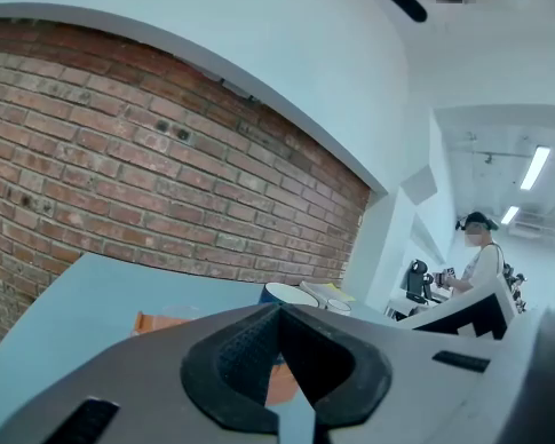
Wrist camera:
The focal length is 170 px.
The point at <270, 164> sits 647 mm from the camera.
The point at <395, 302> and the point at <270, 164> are 1310 mm apart.
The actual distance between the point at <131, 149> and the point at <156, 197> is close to 165 mm.
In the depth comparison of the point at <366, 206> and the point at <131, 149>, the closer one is the point at <131, 149>.
